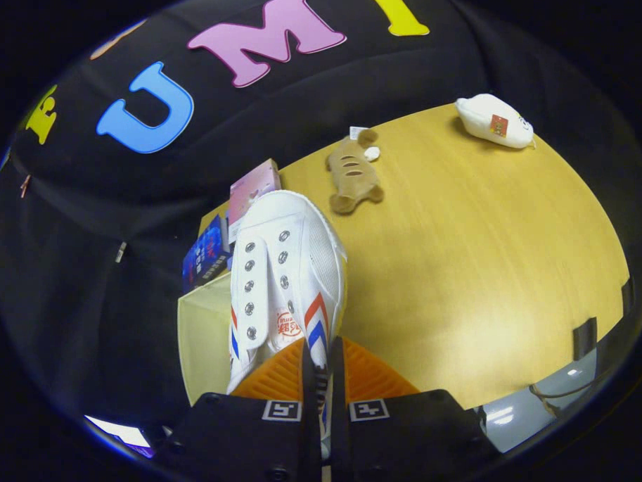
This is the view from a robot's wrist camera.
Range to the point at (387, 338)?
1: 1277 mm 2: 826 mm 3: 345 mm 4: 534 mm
3: 345 mm
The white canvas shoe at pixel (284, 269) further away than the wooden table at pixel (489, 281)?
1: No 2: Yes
1: No
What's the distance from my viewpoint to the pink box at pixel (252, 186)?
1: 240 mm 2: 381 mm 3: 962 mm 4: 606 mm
4: 606 mm
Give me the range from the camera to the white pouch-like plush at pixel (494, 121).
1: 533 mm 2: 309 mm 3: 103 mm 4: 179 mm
2: 309 mm
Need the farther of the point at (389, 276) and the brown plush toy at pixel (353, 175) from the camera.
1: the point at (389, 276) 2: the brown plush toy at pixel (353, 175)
2: the brown plush toy at pixel (353, 175)
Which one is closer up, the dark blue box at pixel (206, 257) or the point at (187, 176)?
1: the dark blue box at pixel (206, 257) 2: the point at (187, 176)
1: the dark blue box at pixel (206, 257)
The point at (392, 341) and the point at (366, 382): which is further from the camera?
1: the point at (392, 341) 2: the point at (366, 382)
1: the point at (392, 341)
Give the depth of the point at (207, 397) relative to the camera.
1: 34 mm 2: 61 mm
2: 61 mm
